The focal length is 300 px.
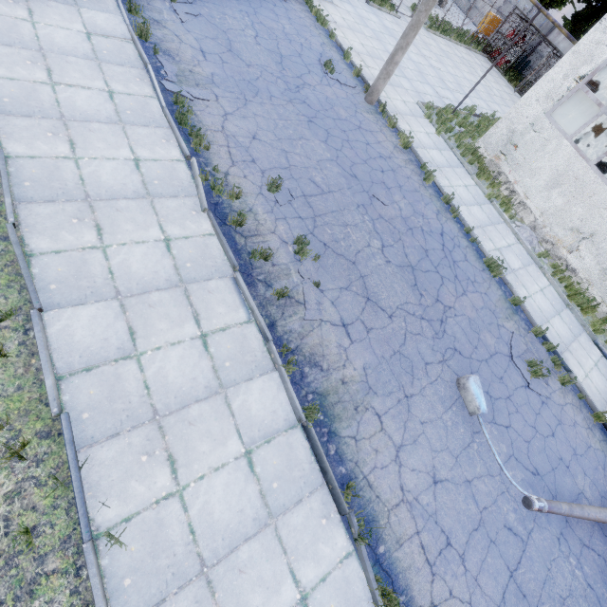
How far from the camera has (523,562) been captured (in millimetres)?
5820

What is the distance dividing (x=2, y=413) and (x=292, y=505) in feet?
13.1

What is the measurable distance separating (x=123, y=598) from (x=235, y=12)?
1550 cm

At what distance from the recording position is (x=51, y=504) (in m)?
3.54

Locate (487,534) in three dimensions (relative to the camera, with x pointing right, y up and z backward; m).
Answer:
(3.51, -4.39, -5.77)

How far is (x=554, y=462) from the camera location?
7.43 metres

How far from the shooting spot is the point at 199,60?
8.60m

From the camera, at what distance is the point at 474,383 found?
6.87m

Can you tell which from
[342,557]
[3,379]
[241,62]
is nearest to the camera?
[3,379]

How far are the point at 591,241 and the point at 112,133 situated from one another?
1624cm

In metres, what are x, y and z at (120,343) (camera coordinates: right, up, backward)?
(-2.74, -0.61, -4.56)

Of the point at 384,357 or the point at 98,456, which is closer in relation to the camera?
the point at 98,456

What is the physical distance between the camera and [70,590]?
3309 millimetres

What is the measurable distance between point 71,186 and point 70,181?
4.3 inches

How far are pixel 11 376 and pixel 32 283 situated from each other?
51.1 inches

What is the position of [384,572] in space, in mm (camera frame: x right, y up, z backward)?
(1261, -4181, -4719)

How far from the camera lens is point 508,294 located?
33.1 ft

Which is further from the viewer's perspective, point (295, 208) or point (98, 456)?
point (295, 208)

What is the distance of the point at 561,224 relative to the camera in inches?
492

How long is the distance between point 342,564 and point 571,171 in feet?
50.2

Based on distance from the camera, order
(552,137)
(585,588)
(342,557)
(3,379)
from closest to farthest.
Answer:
(3,379) < (342,557) < (585,588) < (552,137)

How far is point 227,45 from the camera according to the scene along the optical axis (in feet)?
31.4

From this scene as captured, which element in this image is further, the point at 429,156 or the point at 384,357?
the point at 429,156
